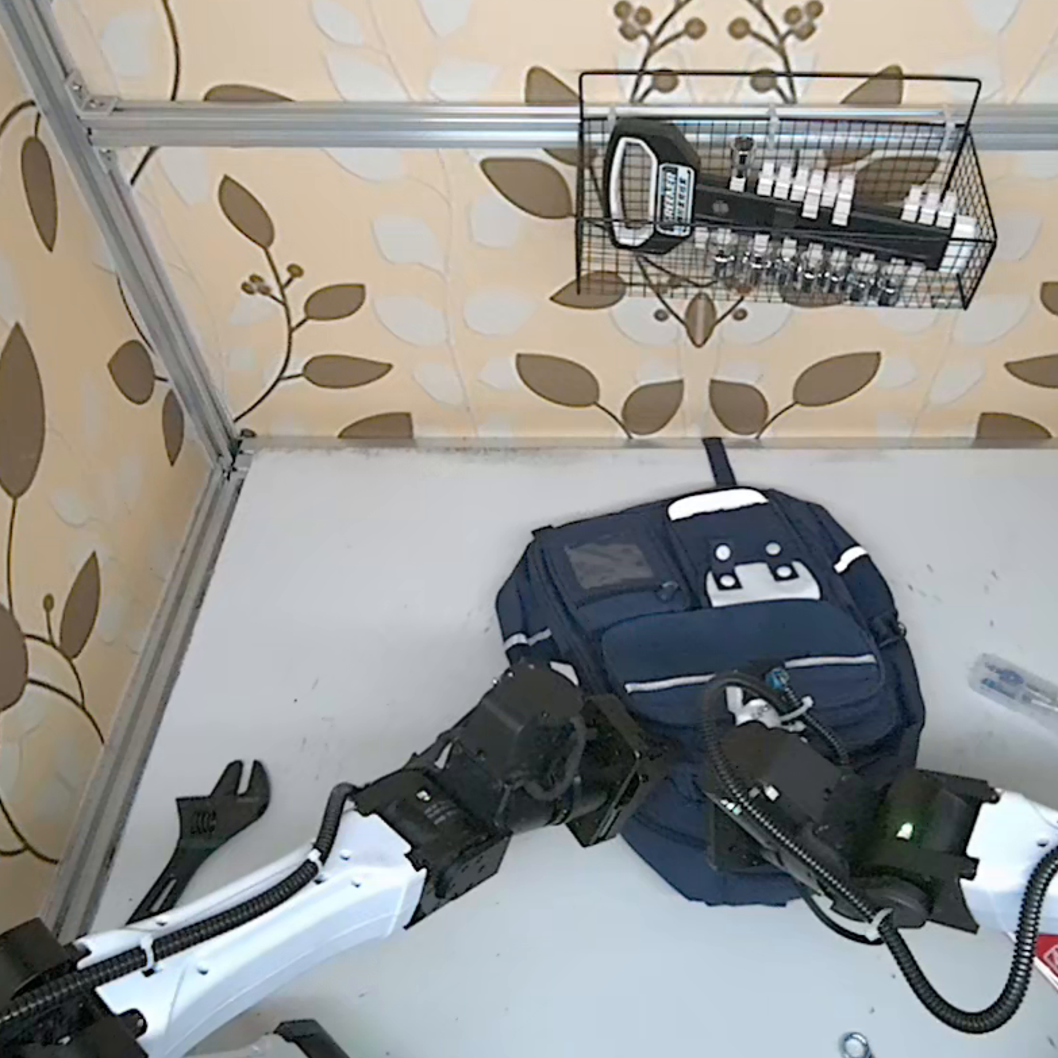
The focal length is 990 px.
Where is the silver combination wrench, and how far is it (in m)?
(857, 1047), 0.799 m
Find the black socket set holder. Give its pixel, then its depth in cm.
(657, 195), 87.6 cm
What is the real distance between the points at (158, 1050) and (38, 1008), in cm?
5.5
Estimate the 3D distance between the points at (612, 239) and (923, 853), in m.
0.622
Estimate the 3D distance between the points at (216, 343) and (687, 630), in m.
0.664
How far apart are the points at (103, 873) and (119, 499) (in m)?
0.384
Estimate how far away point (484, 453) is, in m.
1.228
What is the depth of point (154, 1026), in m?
0.437
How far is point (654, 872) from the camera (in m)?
0.851
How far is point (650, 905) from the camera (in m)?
0.852
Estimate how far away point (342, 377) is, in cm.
119.8
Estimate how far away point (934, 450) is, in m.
1.234
